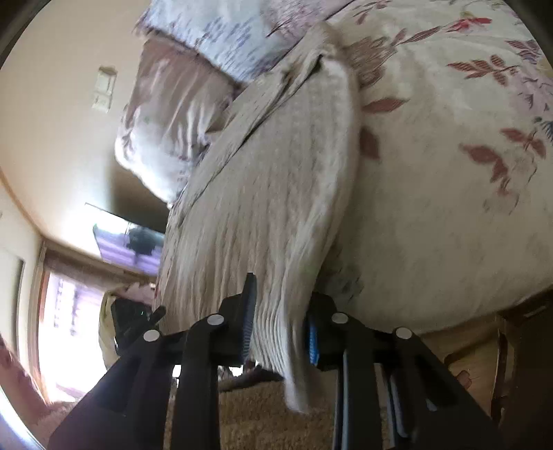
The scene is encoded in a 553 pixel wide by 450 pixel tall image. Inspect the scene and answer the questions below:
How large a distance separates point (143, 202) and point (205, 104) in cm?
76.8

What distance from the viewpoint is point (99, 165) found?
73.6 centimetres

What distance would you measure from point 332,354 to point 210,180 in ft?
1.285

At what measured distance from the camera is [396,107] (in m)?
0.111

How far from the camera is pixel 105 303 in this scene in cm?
66.8

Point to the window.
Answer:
[66,312]

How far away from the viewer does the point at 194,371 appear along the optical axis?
5.1 cm

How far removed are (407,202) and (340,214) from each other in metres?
0.039

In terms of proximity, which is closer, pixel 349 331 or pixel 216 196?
pixel 349 331

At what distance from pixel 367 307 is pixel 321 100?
17.4 centimetres

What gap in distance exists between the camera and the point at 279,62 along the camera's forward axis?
1.150ft

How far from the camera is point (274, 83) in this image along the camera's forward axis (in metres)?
0.280

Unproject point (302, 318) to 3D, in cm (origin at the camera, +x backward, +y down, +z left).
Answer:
(-9.2, 4.3, -1.3)

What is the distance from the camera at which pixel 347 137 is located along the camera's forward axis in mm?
128

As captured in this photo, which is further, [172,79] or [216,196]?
[172,79]

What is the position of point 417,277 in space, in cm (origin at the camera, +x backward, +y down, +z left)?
(-8.0, 2.4, -6.5)

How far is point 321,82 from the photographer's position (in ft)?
0.584
